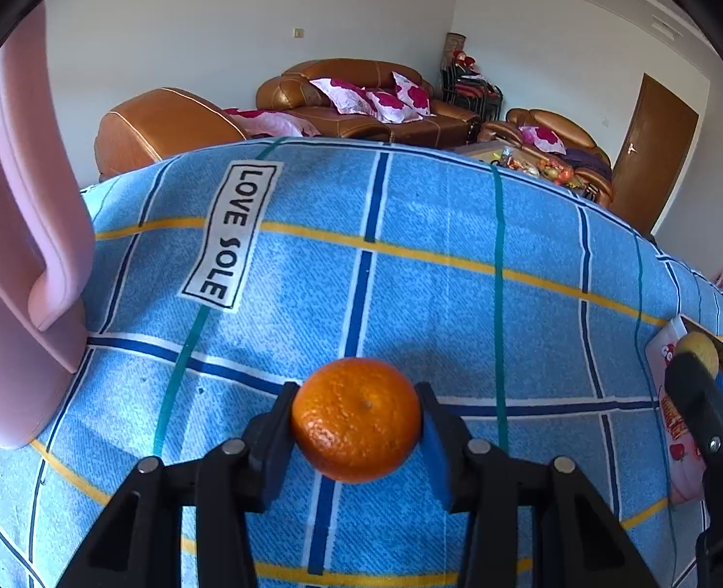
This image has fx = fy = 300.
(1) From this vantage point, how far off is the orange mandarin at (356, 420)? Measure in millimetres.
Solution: 86 mm
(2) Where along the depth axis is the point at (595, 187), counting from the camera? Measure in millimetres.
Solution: 2133 mm
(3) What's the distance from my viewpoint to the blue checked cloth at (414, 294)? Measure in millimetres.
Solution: 154 mm
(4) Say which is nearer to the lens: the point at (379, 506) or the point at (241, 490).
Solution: the point at (241, 490)
